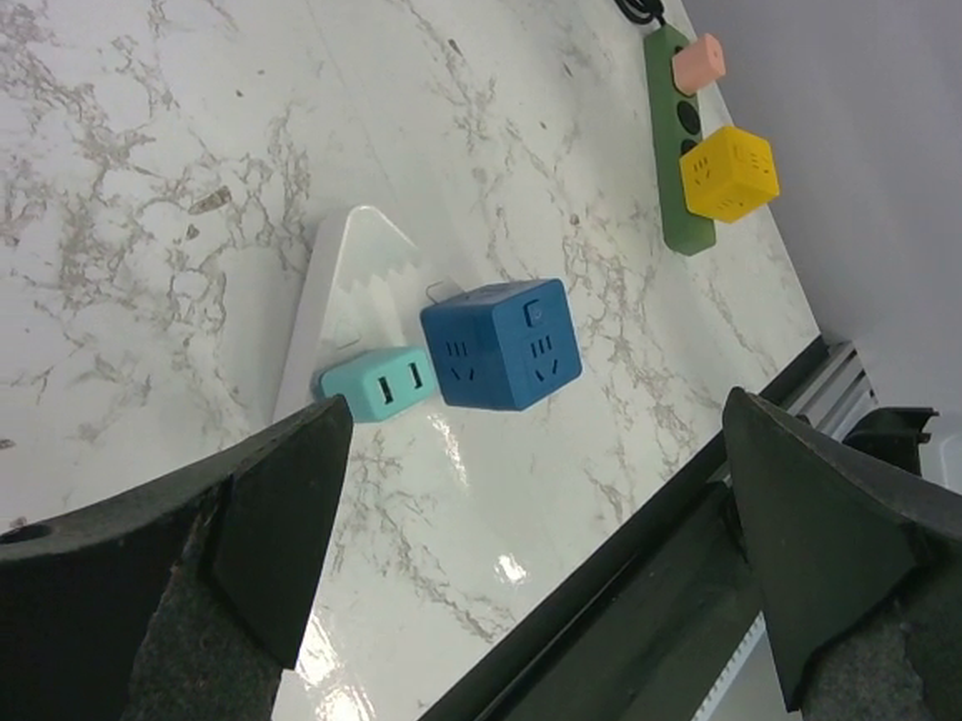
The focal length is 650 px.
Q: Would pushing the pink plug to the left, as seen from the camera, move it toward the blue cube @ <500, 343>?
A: yes
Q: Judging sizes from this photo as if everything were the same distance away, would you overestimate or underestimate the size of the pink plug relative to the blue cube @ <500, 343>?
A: underestimate
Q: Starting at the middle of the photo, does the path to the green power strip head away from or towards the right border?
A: towards
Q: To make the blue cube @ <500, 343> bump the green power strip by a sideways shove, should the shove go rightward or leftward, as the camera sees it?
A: rightward
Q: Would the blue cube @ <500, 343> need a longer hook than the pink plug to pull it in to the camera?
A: no
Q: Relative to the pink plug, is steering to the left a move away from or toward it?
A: away from
